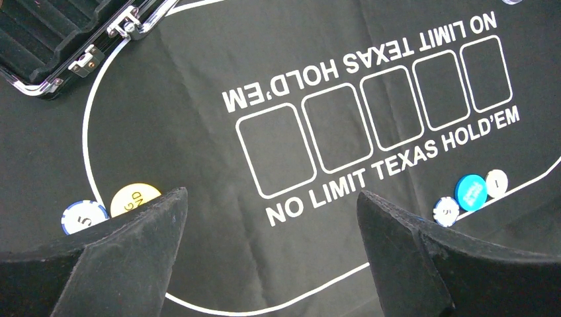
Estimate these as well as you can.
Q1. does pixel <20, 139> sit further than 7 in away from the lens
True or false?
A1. true

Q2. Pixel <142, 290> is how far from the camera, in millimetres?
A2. 100

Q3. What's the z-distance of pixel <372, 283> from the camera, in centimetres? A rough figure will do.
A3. 36

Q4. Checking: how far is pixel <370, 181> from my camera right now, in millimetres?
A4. 349

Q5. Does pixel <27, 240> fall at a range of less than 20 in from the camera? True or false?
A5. true

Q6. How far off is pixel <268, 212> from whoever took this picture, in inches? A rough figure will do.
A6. 13

